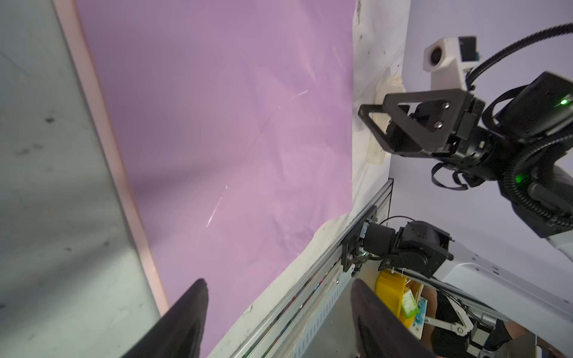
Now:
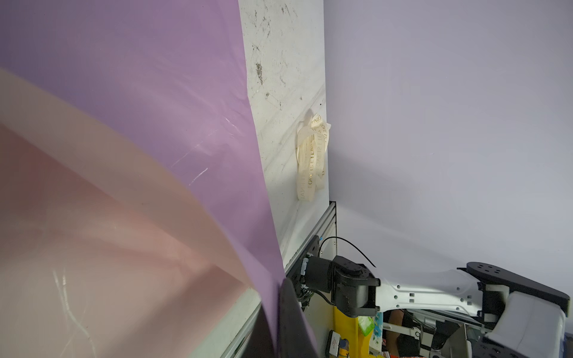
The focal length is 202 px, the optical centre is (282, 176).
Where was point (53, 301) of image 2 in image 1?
[215, 169]
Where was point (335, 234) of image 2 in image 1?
[388, 212]
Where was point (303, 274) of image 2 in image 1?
[362, 237]
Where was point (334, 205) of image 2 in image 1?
[391, 182]
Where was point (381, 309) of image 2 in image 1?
[452, 282]
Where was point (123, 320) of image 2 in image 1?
[249, 209]
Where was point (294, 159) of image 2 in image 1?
hidden
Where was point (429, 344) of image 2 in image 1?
[481, 342]
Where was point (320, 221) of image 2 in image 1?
[379, 194]
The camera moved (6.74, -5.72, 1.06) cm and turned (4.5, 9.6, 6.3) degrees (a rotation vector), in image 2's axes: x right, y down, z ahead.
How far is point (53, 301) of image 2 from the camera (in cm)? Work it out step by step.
Match in image 1: (215, 169)
Lens distortion: small, but non-square pixels can throw off triangulation
Estimated depth ≈ 11.9 cm
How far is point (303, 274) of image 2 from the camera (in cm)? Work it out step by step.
Match in image 1: (362, 237)
Lens distortion: small, but non-square pixels can throw off triangulation
Estimated depth ≈ 43.7 cm
